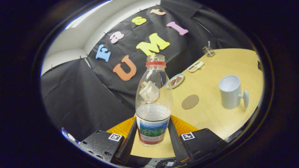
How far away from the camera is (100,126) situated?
2.102ft

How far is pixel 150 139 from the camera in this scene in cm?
10.3

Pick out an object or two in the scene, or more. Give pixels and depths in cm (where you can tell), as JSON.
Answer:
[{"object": "cup", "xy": [230, 92]}, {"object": "tan table", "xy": [217, 116]}, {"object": "bottle", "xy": [153, 100], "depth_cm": 9.8}, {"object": "coaster", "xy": [190, 101], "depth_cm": 34.7}]

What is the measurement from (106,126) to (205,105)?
990mm

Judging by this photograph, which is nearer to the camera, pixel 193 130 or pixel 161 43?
pixel 193 130

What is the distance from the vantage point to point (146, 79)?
0.103m

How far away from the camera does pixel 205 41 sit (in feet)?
2.017

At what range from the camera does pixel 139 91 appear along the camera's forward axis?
0.343 ft

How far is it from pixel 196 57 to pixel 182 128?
3.015ft

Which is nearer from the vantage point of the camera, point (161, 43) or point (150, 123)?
point (150, 123)

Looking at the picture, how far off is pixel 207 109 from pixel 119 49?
44.73 inches

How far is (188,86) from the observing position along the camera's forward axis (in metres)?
0.477

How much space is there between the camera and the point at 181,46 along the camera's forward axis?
70.4 cm

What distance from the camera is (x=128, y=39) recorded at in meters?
0.793

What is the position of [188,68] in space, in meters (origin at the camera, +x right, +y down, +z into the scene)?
(0.372, -0.218, 0.702)

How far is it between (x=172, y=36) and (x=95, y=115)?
142.1 cm

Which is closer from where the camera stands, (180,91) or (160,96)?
(160,96)

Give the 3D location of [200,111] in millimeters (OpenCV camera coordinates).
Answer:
(202, 115, 254)
